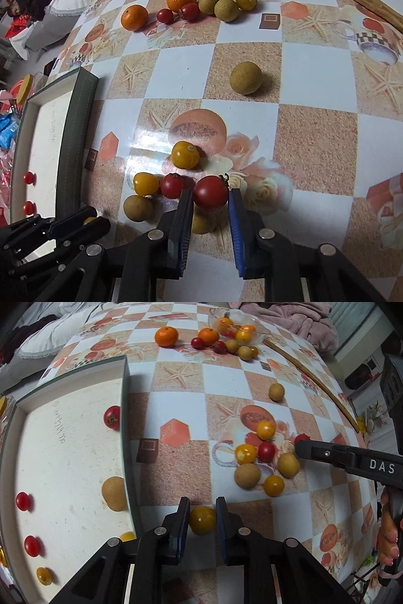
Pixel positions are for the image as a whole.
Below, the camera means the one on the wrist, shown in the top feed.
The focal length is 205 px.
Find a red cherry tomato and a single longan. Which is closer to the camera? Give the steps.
Red cherry tomato: pixel (211, 192), depth ≈ 11.5 cm
Single longan: pixel (246, 77), depth ≈ 14.6 cm
Depths: 11.5 < 14.6
Answer: red cherry tomato
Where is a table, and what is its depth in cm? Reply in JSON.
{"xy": [314, 130], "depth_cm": 14.0}
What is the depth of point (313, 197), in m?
0.130
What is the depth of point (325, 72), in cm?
14.5
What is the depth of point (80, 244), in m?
0.130
